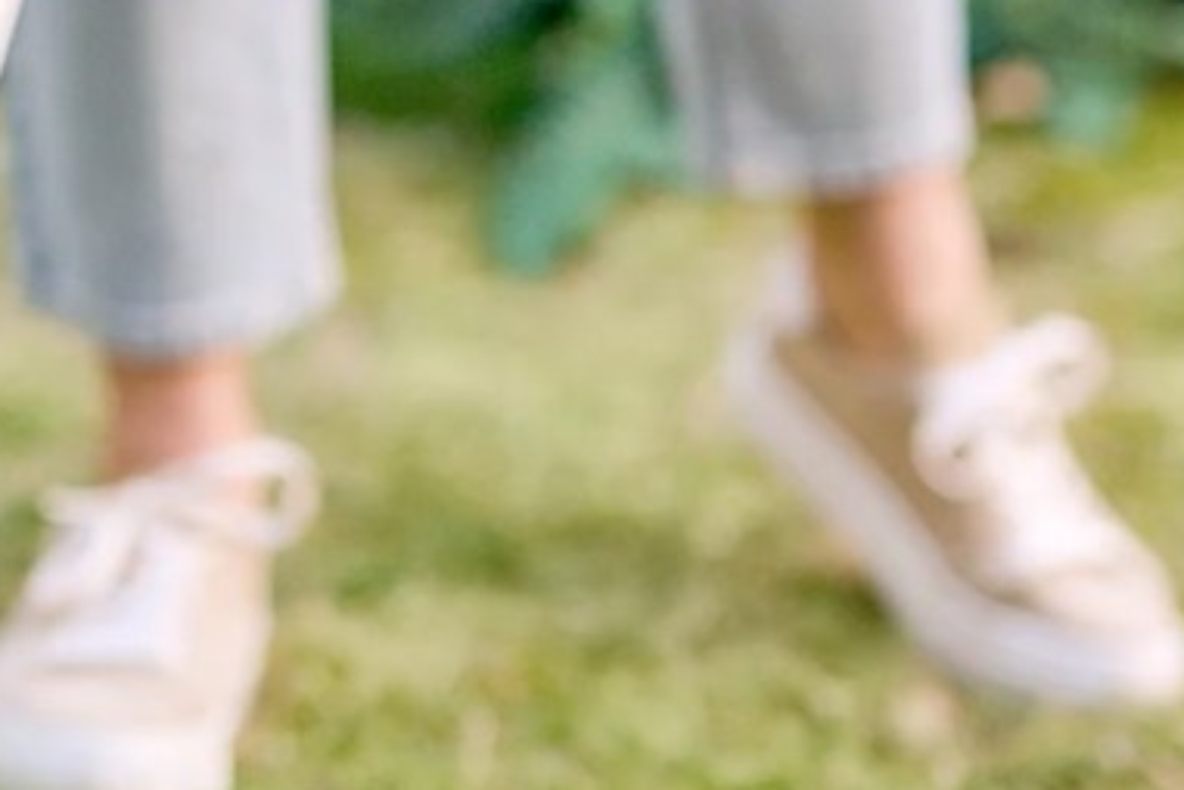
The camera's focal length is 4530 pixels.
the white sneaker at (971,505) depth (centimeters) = 177
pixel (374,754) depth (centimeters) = 169
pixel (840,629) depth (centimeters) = 184
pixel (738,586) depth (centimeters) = 189
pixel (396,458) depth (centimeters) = 205
